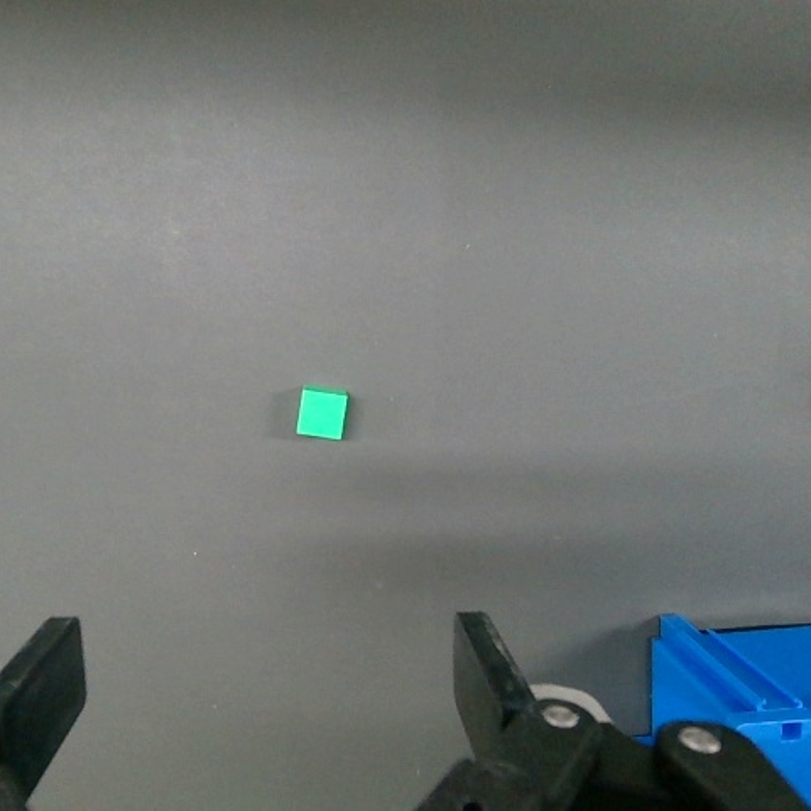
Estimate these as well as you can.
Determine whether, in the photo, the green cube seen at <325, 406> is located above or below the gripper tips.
above
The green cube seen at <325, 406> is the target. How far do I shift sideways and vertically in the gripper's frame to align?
right: 2.0 centimetres, then up: 3.6 centimetres
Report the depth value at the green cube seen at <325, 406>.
52.2 centimetres
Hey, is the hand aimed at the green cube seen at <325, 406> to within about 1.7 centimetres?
no
